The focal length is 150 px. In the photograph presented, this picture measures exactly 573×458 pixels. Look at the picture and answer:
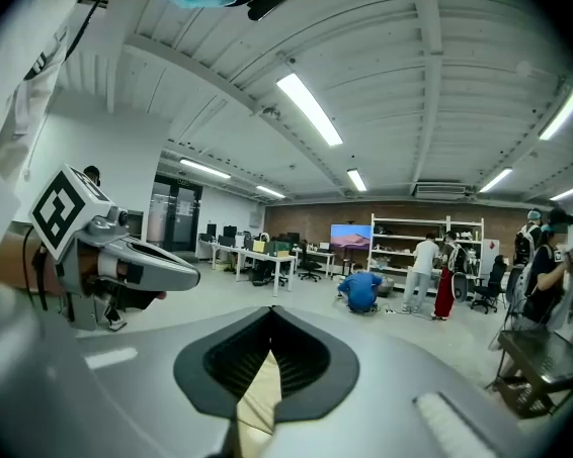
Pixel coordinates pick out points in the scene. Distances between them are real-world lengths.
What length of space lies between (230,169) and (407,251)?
502.2cm

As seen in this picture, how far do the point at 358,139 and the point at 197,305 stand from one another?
148.47 inches

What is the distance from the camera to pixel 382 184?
3.913 meters

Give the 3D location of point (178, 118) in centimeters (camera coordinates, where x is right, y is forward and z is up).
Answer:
(-168.9, 177.3, 179.6)

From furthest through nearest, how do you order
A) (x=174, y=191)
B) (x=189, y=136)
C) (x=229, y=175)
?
(x=174, y=191), (x=229, y=175), (x=189, y=136)

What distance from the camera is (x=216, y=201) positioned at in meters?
5.241

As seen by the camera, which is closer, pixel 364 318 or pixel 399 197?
pixel 364 318

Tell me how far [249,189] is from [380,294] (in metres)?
4.885

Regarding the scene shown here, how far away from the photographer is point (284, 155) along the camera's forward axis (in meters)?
3.057

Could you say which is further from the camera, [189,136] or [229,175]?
[229,175]

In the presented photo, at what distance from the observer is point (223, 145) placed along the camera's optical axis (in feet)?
8.824

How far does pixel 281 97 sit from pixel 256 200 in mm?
4884

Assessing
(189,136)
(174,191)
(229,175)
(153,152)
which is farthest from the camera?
(174,191)

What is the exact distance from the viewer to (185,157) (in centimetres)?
265.8

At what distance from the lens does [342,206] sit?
511.0cm

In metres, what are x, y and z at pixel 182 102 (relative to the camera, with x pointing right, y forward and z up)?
(-1.406, 1.471, 1.791)

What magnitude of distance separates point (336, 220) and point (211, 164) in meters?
4.213

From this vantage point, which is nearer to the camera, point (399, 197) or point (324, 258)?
point (399, 197)

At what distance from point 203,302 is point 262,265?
1.629 meters

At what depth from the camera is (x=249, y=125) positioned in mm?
2139

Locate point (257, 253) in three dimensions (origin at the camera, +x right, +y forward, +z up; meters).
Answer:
(-0.587, 3.038, -0.497)

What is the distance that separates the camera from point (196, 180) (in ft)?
13.272

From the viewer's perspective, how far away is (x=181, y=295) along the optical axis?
2143 millimetres
